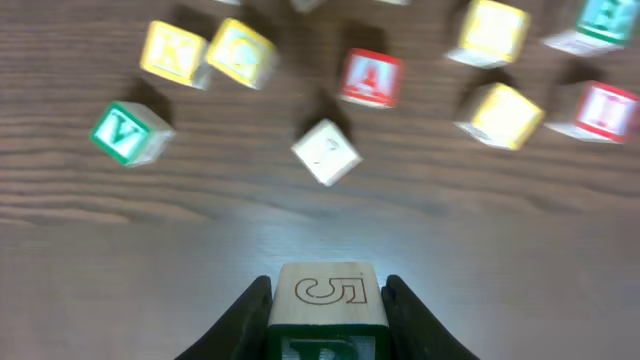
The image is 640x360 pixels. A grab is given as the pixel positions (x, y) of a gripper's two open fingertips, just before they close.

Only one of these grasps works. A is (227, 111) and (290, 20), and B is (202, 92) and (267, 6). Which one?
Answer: A

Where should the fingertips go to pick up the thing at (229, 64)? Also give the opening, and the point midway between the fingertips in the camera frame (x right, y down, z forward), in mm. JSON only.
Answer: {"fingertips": [[234, 14], [260, 101]], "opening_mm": 58, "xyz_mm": [-50, -81, 216]}

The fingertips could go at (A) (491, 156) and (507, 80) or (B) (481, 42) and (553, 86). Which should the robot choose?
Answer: A

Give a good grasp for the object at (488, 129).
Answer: [[444, 90], [525, 145]]

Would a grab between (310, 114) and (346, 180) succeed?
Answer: Yes

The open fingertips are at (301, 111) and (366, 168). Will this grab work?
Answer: Yes

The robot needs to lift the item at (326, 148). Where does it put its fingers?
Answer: [[296, 173], [355, 126]]

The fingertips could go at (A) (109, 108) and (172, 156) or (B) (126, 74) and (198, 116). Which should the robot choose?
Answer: A

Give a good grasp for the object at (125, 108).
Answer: [[115, 164], [164, 97]]

